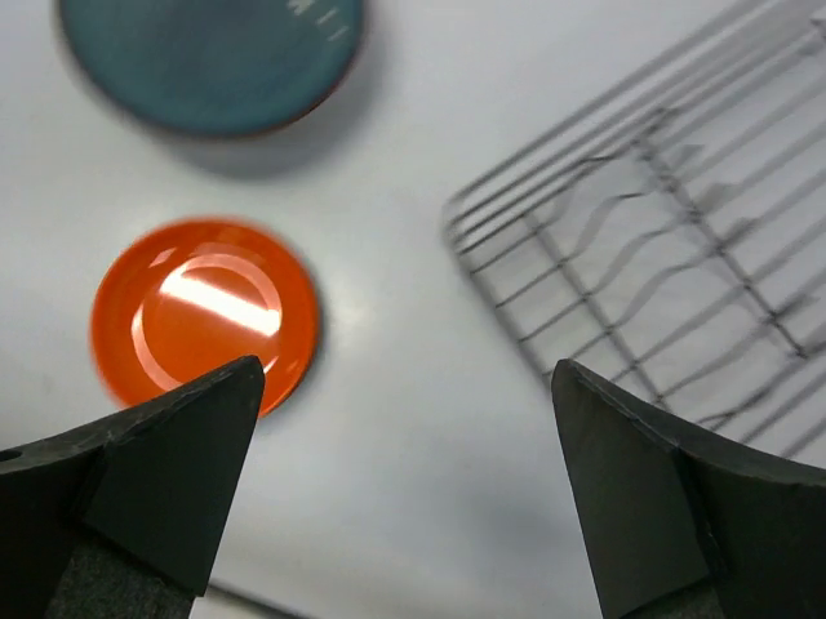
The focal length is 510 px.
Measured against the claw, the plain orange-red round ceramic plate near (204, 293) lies left.
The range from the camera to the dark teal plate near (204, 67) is 0.365m.
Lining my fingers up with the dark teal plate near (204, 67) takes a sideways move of 0.156m to the left.
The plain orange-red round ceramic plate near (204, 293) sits 0.371m from the camera.
